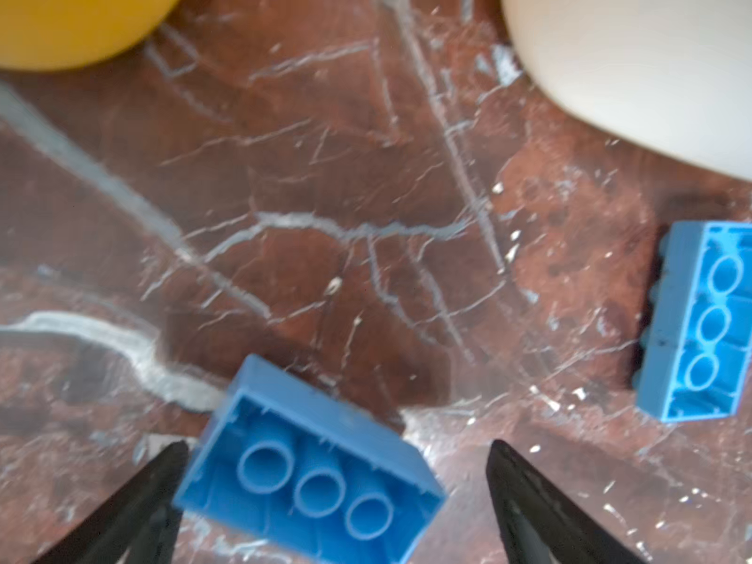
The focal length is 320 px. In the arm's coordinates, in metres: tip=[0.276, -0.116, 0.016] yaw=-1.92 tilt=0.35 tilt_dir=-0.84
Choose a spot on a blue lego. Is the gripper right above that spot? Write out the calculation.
Blue lego: pixel (299, 473)
Going straight down, the gripper lands at: (333, 463)
Offset right in the image ~ -0.011 m
Offset up in the image ~ 0.007 m (measured parallel to the ground, though from here the point appears below the landing spot)
Image right, in the arm's axes = (cos(yaw), sin(yaw)) = (cos(-1.92), sin(-1.92)) = (-0.342, -0.940)
Image up, in the arm's axes = (-sin(yaw), cos(yaw)) = (0.940, -0.342)
Move = offset right * image right + offset up * image up = -0.011 * (-0.342, -0.940) + 0.007 * (0.940, -0.342) = (0.010, 0.008) m
Target = tip + move = (0.276, -0.116) + (0.010, 0.008) = (0.286, -0.108) m
Distance to move = sqrt(0.010**2 + 0.008**2) = 0.013 m
Lined up (within 0.02 m)? 0.013 < 0.02, so yes
